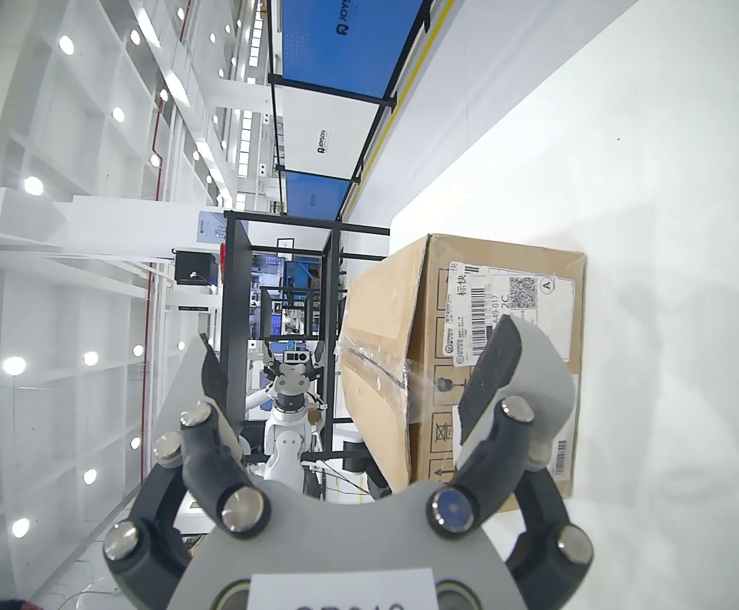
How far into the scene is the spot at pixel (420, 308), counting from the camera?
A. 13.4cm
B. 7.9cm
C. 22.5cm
C. 22.5cm
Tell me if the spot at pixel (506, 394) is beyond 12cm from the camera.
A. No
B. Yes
A. No
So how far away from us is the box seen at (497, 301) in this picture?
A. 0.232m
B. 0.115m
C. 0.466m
A. 0.232m
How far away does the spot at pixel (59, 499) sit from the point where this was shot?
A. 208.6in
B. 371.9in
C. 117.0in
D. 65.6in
C. 117.0in
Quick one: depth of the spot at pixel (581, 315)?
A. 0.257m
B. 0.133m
A. 0.257m
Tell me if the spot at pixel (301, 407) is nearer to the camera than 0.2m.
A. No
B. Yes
A. No
